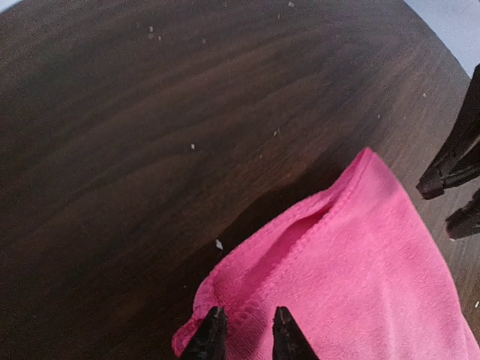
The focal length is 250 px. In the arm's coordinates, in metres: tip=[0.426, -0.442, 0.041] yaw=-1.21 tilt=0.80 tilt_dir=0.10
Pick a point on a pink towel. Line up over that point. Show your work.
Pink towel: at (350, 259)
Going straight down, the gripper lands at: (244, 315)
Gap right in the image ≈ 0.059 m
Gap up in the image ≈ 0.025 m
Image right, in the arm's axes = (cos(yaw), sin(yaw)) = (cos(-1.21), sin(-1.21)) = (0.353, -0.936)
Image up, in the arm's axes = (-sin(yaw), cos(yaw)) = (0.936, 0.353)
Move = gap right · image right + gap up · image up = 0.059 · (0.353, -0.936) + 0.025 · (0.936, 0.353) = (0.044, -0.046) m
New position = tip + move = (0.426, -0.442) + (0.044, -0.046) = (0.470, -0.488) m
Length of the move = √(0.044² + (-0.046)²) = 0.064 m
Lined up to begin with (within 0.02 m)? 0.064 ≥ 0.02, so no
